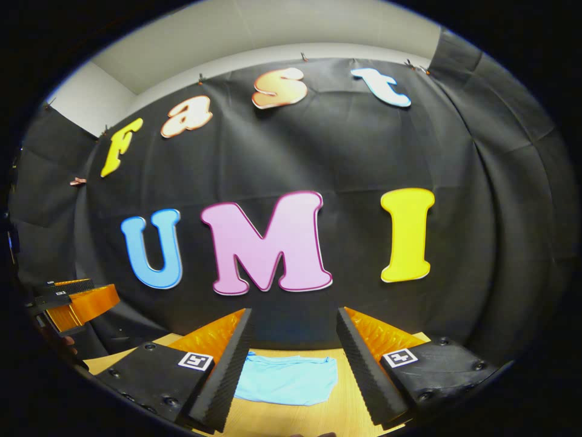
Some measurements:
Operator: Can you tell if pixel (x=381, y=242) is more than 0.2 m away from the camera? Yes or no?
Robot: yes
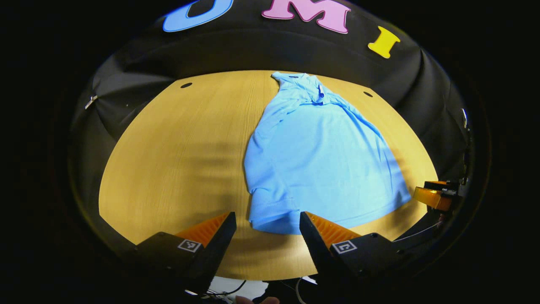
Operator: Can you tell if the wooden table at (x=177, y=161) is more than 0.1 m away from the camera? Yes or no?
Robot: yes
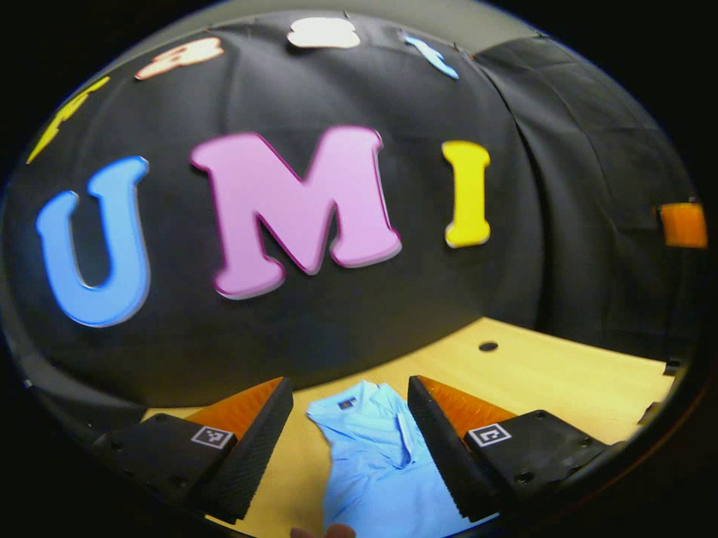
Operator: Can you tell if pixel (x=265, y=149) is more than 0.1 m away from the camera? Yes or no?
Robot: yes
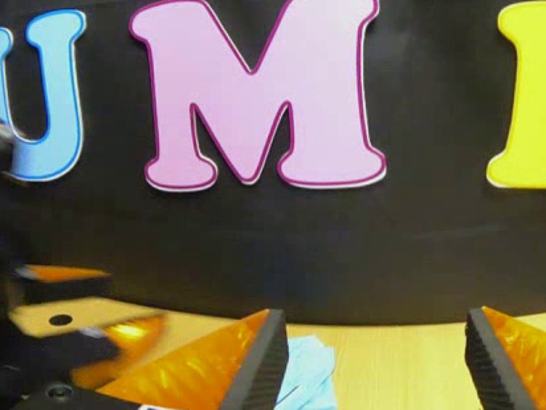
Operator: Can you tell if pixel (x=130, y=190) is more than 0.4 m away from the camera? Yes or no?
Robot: yes
